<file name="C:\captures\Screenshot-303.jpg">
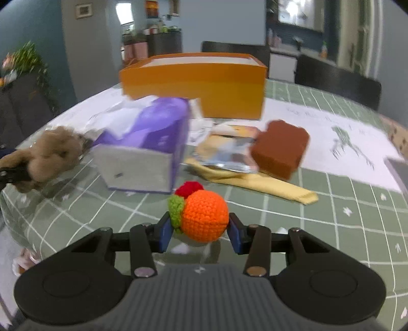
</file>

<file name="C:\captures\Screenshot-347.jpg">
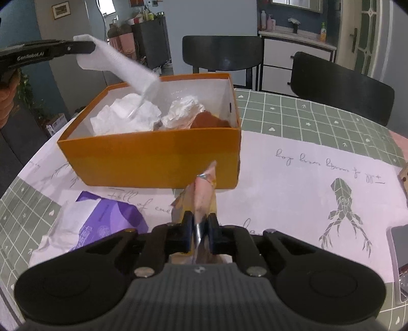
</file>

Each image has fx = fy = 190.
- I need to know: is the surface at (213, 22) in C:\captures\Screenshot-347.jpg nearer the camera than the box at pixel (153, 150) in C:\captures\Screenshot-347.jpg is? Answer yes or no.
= no
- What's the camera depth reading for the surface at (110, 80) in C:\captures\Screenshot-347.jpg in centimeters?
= 242.3
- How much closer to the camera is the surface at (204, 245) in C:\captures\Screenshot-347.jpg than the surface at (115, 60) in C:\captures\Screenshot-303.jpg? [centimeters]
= 218.9
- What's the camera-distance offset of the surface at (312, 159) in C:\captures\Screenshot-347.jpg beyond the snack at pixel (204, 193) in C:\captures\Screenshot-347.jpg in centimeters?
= 20.2
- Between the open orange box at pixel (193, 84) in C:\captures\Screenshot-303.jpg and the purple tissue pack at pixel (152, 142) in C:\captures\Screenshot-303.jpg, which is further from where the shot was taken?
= open orange box
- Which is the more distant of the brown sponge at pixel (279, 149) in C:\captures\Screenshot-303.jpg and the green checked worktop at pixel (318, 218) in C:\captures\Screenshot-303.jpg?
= brown sponge
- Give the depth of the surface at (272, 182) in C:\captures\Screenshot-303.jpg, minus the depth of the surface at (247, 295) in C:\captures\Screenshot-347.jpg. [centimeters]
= 18.3
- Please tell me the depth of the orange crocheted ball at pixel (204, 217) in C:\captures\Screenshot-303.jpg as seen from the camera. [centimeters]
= 11.8
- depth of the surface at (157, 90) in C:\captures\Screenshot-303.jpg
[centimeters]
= 35.4
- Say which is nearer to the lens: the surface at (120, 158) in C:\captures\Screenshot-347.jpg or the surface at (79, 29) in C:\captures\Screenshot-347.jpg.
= surface at (120, 158) in C:\captures\Screenshot-347.jpg
